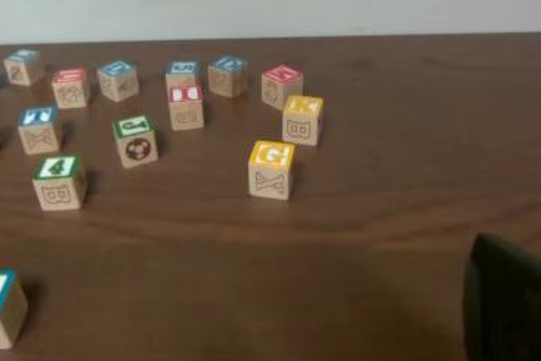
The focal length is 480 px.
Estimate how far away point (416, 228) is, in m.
0.32
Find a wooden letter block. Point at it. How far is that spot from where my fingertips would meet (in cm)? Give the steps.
Where the fingertips would meet: pixel (211, 288), depth ≈ 9.5 cm
Wooden letter block: pixel (271, 157), depth ≈ 34.7 cm
Ahead = object depth − fingertip depth = 34.7 − 9.5 = 25.2 cm
Right of the fingertips ≈ 4.3 cm
Down from the fingertips ≈ -0.2 cm
Distance = √(ahead² + right² + down²) = √(25.2² + 4.3² + (-0.2)²) = 25.6 cm
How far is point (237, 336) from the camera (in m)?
0.26
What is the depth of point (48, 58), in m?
0.60
